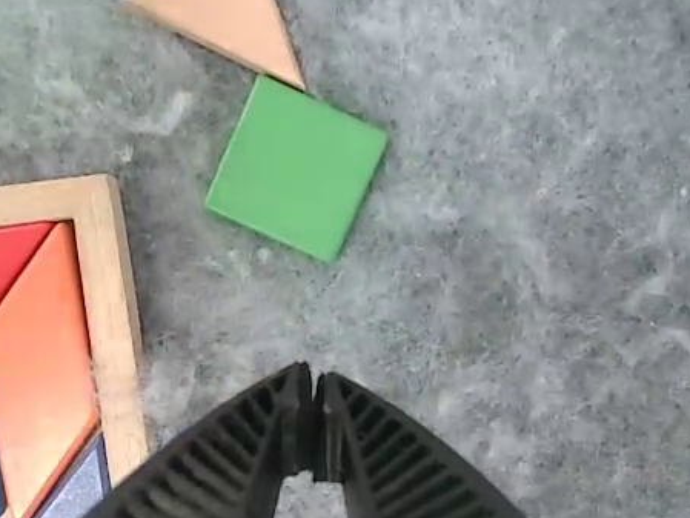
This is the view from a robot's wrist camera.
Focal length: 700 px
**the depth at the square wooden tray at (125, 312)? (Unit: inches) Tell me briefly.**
Looking through the camera, the square wooden tray at (125, 312) is about 6.7 inches away.

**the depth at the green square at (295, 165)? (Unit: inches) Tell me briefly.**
Looking through the camera, the green square at (295, 165) is about 6.8 inches away.

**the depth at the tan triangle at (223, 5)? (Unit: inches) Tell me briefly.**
Looking through the camera, the tan triangle at (223, 5) is about 6.8 inches away.

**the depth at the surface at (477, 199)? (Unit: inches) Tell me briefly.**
Looking through the camera, the surface at (477, 199) is about 7.1 inches away.

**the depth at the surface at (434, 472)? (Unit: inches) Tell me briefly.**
Looking through the camera, the surface at (434, 472) is about 4.0 inches away.

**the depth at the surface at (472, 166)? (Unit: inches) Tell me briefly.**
Looking through the camera, the surface at (472, 166) is about 7.1 inches away.

